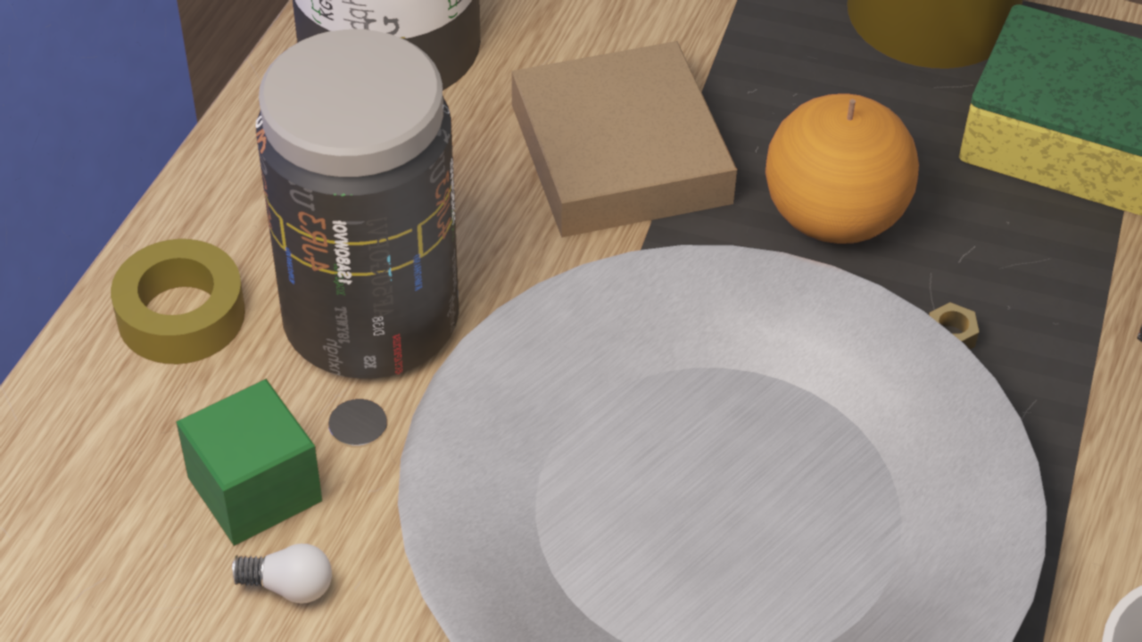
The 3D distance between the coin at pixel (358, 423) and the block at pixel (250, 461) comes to 70 mm.
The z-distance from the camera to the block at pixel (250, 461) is 805 mm.
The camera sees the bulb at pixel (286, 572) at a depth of 796 mm.
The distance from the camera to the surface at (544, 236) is 936 mm.
